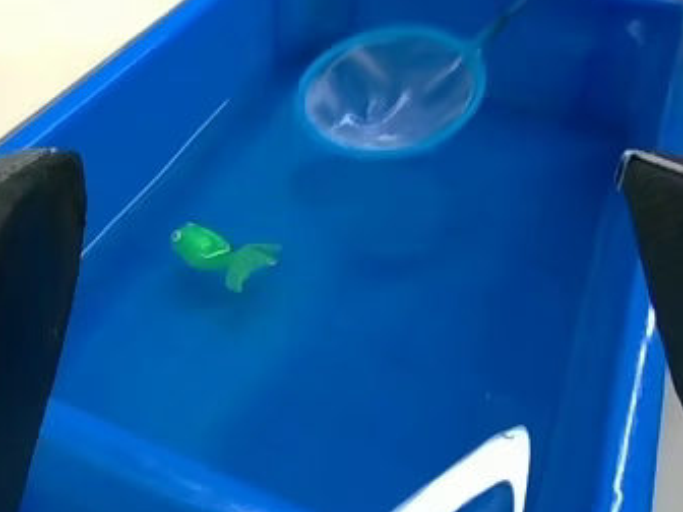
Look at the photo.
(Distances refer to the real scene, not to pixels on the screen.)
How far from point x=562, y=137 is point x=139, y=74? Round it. 18 cm
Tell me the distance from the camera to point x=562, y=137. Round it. 35 cm
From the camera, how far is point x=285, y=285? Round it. 27 cm
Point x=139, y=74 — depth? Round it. 26 cm
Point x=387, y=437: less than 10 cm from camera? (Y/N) N
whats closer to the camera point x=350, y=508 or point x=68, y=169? point x=68, y=169
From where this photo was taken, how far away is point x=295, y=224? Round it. 30 cm
